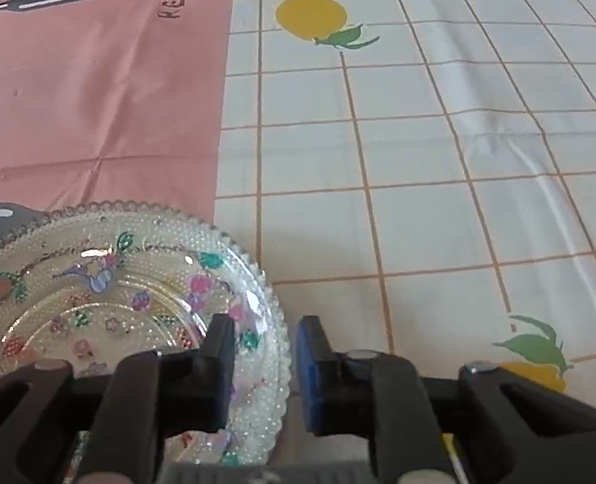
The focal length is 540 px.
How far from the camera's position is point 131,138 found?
0.280 metres

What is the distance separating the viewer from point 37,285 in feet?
0.694

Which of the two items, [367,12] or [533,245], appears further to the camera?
[367,12]

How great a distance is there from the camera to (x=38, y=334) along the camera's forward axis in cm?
20.1

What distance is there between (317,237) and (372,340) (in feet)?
0.178

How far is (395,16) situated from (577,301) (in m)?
0.228

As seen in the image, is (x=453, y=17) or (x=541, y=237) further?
(x=453, y=17)

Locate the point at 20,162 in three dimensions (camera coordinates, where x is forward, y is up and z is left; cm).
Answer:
(27.5, 4.2, 15.4)

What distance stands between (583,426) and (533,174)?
8.11 inches

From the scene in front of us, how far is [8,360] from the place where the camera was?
0.193 metres

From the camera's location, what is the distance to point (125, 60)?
0.328 metres

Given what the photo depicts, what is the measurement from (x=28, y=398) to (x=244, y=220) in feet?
0.567

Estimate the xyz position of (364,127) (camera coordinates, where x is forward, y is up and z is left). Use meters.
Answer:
(0.277, 0.058, -0.034)

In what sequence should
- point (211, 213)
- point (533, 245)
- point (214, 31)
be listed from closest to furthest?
point (533, 245) → point (211, 213) → point (214, 31)

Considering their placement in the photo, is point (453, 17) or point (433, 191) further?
point (453, 17)

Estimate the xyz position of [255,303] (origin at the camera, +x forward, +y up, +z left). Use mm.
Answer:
(198, -22, 15)

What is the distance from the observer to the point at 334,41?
1.073 ft

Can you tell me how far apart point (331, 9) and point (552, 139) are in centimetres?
17.8

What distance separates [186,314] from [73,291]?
50 mm

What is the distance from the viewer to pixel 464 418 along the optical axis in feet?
0.273

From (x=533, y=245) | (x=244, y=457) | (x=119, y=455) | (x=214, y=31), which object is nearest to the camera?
(x=119, y=455)

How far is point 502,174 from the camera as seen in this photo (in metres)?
0.252

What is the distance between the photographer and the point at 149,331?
20.1 centimetres
